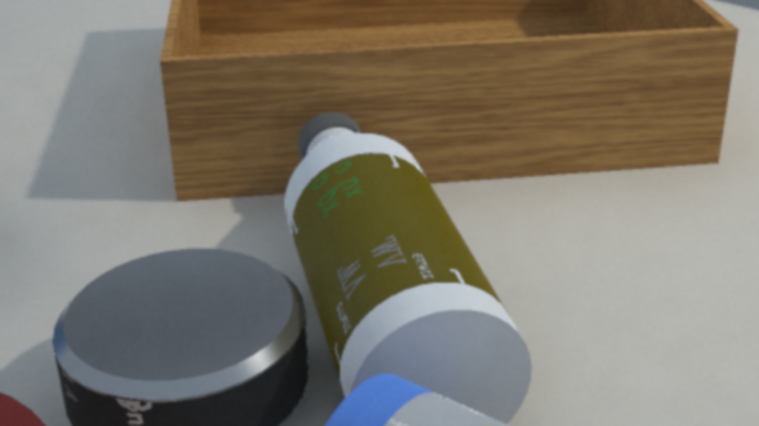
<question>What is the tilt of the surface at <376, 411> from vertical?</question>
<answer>82 deg</answer>
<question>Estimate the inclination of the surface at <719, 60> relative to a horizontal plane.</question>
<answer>90 deg</answer>
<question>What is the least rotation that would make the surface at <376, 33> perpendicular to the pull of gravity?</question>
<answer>2 deg</answer>
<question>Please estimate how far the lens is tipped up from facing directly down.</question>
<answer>60 deg</answer>
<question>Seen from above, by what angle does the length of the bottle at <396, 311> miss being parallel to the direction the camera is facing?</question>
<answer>13 deg</answer>
